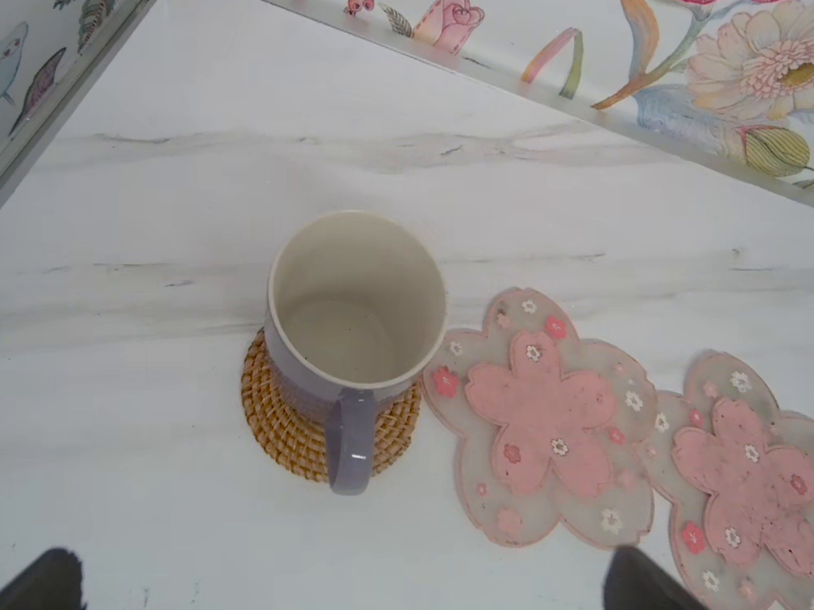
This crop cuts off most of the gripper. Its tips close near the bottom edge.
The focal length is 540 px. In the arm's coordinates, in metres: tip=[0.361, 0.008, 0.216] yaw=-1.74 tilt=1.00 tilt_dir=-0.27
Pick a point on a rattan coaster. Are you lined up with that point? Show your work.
Rattan coaster: at (289, 435)
Spot straight below the gripper: (275, 603)
Offset right in the image ≈ 0.003 m
Offset up in the image ≈ 0.077 m
Image right, in the arm's axes = (cos(yaw), sin(yaw)) = (cos(-1.74), sin(-1.74)) = (-0.168, -0.986)
Image up, in the arm's axes = (-sin(yaw), cos(yaw)) = (0.986, -0.168)
Move = offset right * image right + offset up * image up = 0.003 * (-0.168, -0.986) + 0.077 * (0.986, -0.168) = (0.075, -0.016) m
Goal = tip + move = (0.361, 0.008) + (0.075, -0.016) = (0.436, -0.008) m
Distance to move = sqrt(0.075^2 + (-0.016)^2) = 0.077 m
Lined up (within 0.02 m)? 0.077 >= 0.02, so no
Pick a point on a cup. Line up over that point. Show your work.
Cup: at (386, 294)
Spot straight below the gripper: (275, 603)
Offset right in the image ≈ 0.052 m
Offset up in the image ≈ 0.141 m
Image right, in the arm's axes = (cos(yaw), sin(yaw)) = (cos(-1.74), sin(-1.74)) = (-0.168, -0.986)
Image up, in the arm's axes = (-sin(yaw), cos(yaw)) = (0.986, -0.168)
Move = offset right * image right + offset up * image up = 0.052 * (-0.168, -0.986) + 0.141 * (0.986, -0.168) = (0.130, -0.075) m
Goal = tip + move = (0.361, 0.008) + (0.130, -0.075) = (0.491, -0.067) m
Distance to move = sqrt(0.130^2 + (-0.075)^2) = 0.150 m
Lined up before the move (within 0.02 m)? 0.150 >= 0.02, so no
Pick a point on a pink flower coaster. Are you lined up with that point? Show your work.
Pink flower coaster: at (541, 398)
Spot straight below the gripper: (275, 603)
Offset right in the image ≈ 0.162 m
Offset up in the image ≈ 0.104 m
Image right, in the arm's axes = (cos(yaw), sin(yaw)) = (cos(-1.74), sin(-1.74)) = (-0.168, -0.986)
Image up, in the arm's axes = (-sin(yaw), cos(yaw)) = (0.986, -0.168)
Move = offset right * image right + offset up * image up = 0.162 * (-0.168, -0.986) + 0.104 * (0.986, -0.168) = (0.075, -0.177) m
Goal = tip + move = (0.361, 0.008) + (0.075, -0.177) = (0.436, -0.169) m
Distance to move = sqrt(0.075^2 + (-0.177)^2) = 0.192 m
Lined up (within 0.02 m)? 0.192 >= 0.02, so no
